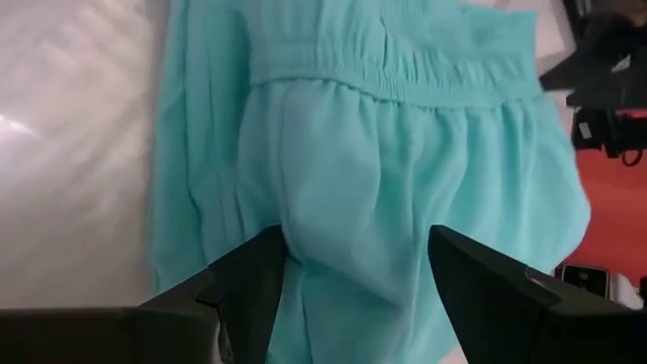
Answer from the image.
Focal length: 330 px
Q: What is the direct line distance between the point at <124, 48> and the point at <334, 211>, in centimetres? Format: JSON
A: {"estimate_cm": 9.1}
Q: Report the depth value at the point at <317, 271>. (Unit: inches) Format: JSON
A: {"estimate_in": 4.4}
